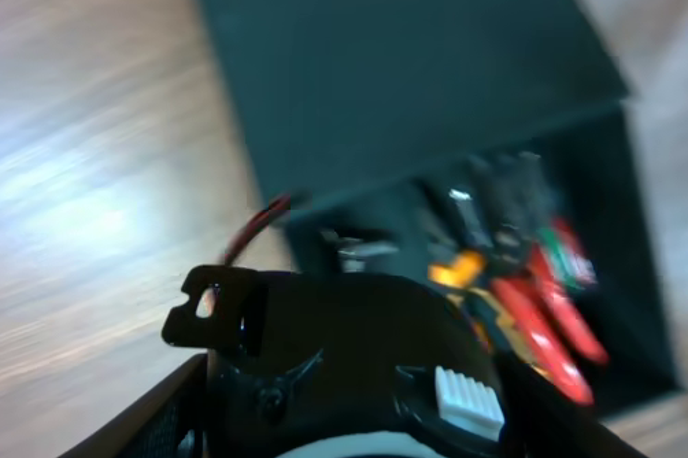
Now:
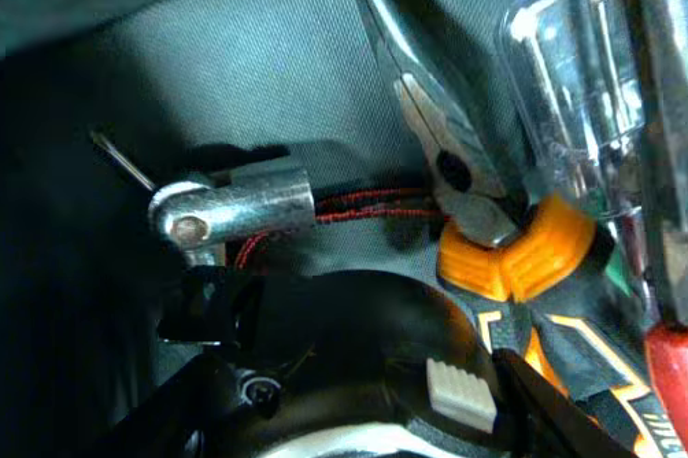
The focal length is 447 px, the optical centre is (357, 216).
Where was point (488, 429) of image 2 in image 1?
on the gripper
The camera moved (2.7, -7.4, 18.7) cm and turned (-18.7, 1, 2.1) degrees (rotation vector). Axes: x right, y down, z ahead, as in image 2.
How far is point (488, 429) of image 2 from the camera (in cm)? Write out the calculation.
Match in image 1: it moves with the camera, so can't triangulate
Estimated depth ~ 6.7 cm
